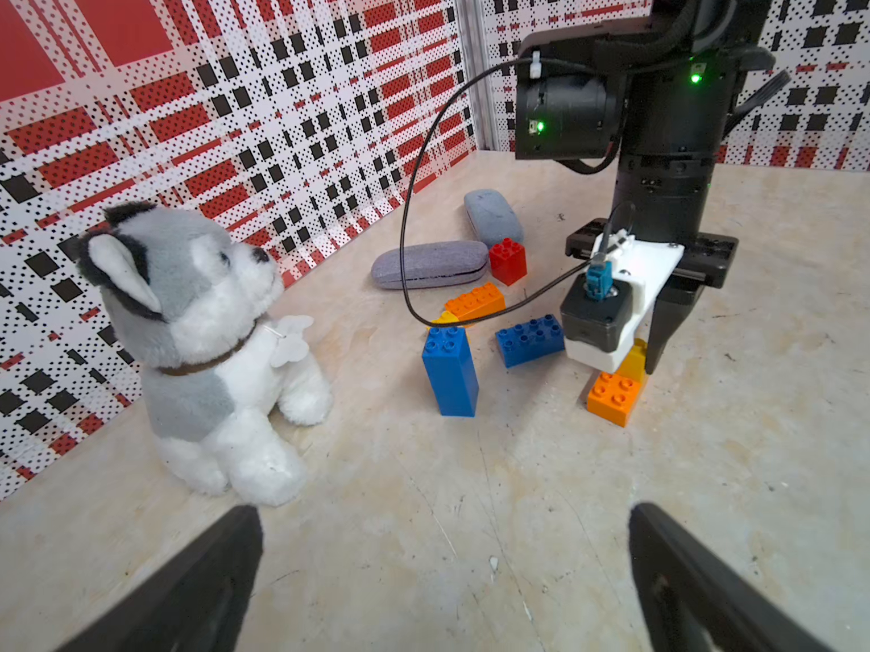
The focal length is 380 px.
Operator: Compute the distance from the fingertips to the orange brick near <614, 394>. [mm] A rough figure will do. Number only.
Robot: 268
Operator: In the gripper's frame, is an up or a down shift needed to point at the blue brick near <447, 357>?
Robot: down
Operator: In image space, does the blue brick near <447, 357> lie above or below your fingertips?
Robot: above
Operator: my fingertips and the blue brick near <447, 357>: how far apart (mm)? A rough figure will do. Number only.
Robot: 213
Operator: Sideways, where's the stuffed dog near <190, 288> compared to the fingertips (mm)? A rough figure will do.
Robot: 168 left
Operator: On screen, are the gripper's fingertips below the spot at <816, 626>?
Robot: no
